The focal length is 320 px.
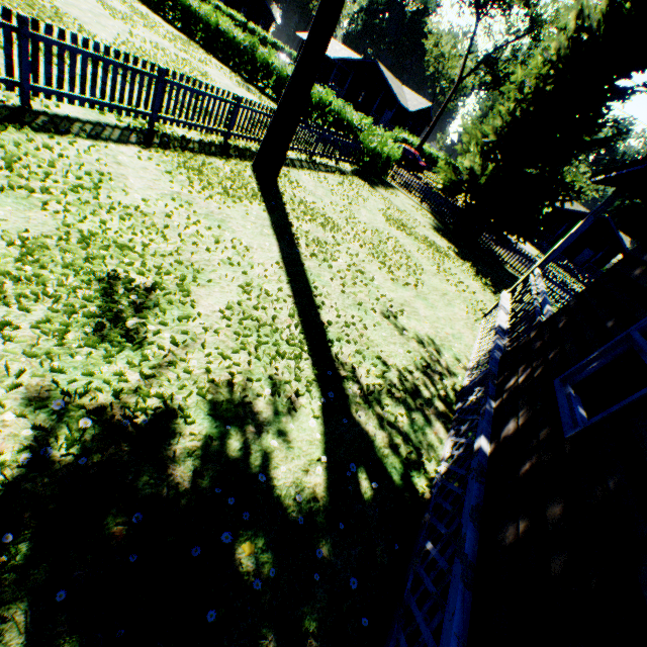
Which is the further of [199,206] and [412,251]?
[412,251]

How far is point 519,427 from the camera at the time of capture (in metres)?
3.39

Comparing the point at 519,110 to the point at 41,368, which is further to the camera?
the point at 519,110

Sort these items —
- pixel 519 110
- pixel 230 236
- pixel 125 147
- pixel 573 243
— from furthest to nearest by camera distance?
pixel 573 243
pixel 519 110
pixel 125 147
pixel 230 236

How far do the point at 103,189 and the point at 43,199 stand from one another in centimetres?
100

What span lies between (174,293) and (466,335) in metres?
7.22

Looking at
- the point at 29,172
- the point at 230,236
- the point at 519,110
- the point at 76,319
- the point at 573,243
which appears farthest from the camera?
the point at 573,243

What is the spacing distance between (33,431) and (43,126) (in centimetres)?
603

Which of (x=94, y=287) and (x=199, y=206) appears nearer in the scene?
(x=94, y=287)

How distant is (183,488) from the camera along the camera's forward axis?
2.82m

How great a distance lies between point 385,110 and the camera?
45.6m

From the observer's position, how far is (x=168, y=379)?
3.45 m

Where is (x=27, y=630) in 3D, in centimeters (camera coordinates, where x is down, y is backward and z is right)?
(179, -189, -173)

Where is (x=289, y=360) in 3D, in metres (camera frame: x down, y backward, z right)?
(0.53, -4.61, -0.48)

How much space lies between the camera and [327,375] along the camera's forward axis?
186 inches

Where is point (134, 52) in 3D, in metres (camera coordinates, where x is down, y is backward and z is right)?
(-10.60, -12.63, -7.36)

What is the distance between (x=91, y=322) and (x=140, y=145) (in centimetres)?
555

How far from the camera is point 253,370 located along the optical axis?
4148mm

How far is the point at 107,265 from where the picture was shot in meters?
4.15

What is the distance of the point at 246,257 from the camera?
599 centimetres

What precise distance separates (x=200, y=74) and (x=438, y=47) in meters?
81.8

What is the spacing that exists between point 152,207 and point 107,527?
4.98 m

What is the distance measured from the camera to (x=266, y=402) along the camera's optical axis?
3893mm
